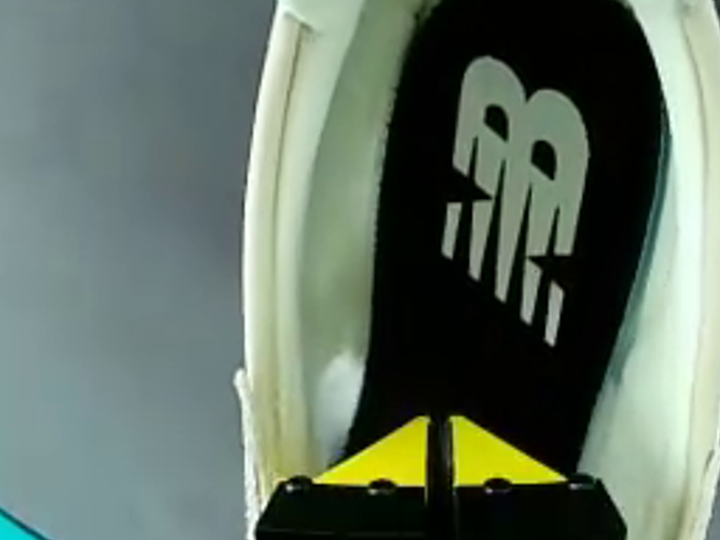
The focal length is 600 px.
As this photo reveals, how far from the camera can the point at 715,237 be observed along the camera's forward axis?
7.7cm

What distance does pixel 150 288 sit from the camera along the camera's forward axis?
8.19 inches

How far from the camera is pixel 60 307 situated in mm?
228

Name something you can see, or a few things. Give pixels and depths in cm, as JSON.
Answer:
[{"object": "black insole", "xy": [504, 212], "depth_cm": 12.1}]

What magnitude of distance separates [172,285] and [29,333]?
9.5cm

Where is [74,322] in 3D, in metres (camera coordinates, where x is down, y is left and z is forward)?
(0.024, 0.119, 0.227)

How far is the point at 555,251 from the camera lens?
0.12 meters

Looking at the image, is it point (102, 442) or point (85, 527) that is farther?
point (85, 527)

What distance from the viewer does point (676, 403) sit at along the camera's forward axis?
0.284 feet

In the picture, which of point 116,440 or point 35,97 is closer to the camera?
point 35,97

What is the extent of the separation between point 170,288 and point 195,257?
0.02 meters

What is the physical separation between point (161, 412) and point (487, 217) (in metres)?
0.16

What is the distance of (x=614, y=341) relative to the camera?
0.12m

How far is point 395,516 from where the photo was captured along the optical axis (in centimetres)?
8.3

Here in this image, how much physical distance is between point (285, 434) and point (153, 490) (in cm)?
16.6

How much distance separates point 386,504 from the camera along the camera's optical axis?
3.37 inches

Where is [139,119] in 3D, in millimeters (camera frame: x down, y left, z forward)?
(-49, 78, 191)

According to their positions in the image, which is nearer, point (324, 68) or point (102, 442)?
point (324, 68)
